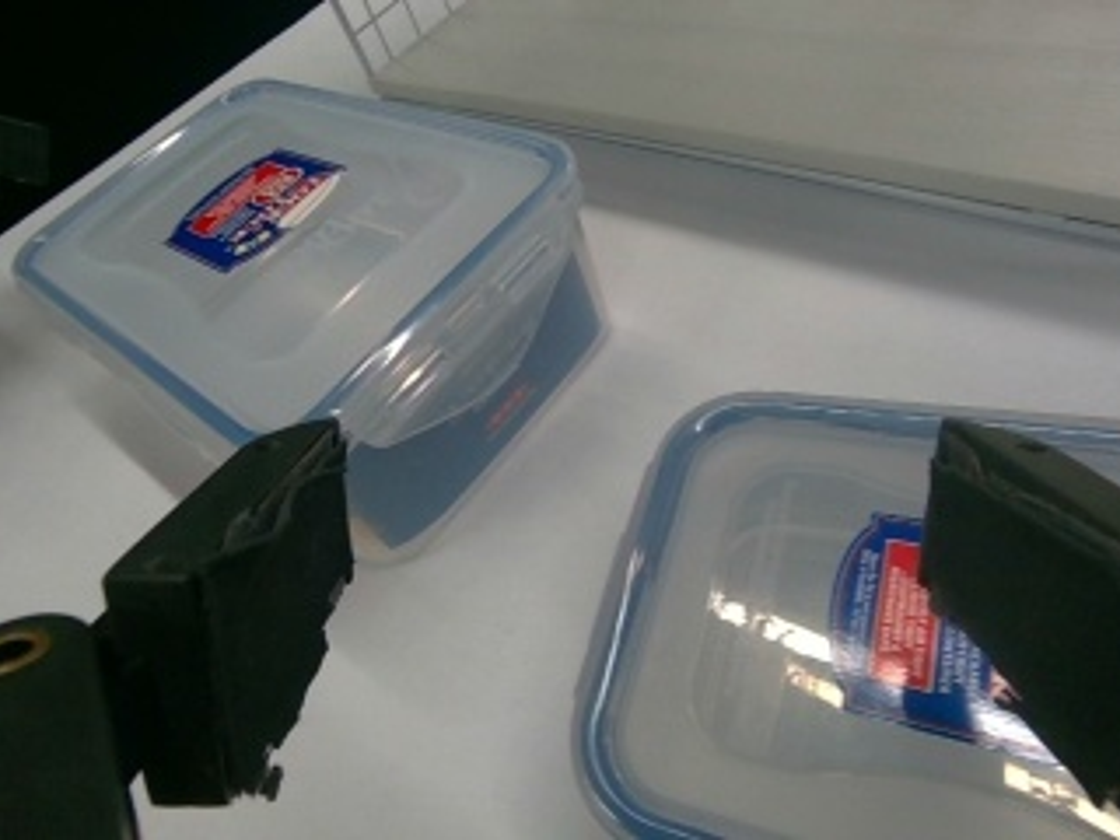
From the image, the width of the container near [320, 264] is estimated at 12.3 cm.
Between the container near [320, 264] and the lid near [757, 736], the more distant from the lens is the container.
